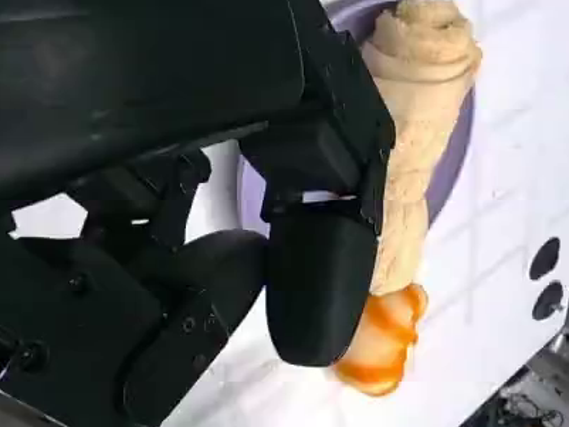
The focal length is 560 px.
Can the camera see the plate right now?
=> Yes.
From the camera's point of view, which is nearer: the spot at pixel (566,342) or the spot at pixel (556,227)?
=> The spot at pixel (556,227) is closer to the camera.
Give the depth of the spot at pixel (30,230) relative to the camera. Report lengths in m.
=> Roughly 0.271 m.
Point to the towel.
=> (412,146)
